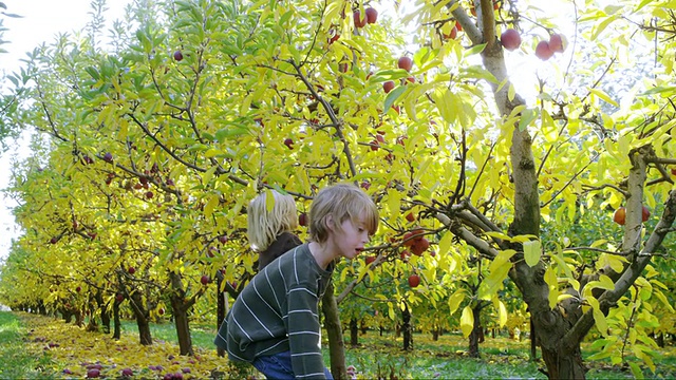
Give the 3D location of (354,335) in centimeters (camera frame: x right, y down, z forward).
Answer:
(54, 482, 1797)

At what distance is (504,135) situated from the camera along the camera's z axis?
5.94ft

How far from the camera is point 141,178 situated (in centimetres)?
434

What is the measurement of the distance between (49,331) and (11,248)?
1202cm

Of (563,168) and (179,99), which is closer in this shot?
(563,168)

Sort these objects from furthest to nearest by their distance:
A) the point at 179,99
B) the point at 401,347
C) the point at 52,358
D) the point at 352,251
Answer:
the point at 401,347 → the point at 52,358 → the point at 179,99 → the point at 352,251

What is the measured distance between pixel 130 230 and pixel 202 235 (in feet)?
13.6

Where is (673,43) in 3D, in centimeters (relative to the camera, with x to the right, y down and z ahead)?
(152, -66, 246)

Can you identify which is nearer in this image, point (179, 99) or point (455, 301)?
point (455, 301)

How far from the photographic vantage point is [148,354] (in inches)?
360

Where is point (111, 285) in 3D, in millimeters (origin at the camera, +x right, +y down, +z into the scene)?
(-4879, 2059, 11672)

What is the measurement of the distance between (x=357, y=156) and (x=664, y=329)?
14654 mm

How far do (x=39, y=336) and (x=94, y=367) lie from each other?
945cm

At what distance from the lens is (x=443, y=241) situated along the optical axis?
199 cm

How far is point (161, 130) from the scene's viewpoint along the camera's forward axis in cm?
346

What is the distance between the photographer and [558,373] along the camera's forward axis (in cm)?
239

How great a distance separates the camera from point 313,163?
9.43ft

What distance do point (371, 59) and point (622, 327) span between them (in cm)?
205

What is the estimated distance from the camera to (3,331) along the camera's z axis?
16.0 meters

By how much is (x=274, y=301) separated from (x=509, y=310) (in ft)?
39.8

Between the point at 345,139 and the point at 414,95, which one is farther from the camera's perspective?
the point at 345,139

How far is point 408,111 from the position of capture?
1.66 m

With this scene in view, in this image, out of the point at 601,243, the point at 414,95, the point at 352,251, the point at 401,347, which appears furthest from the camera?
the point at 401,347
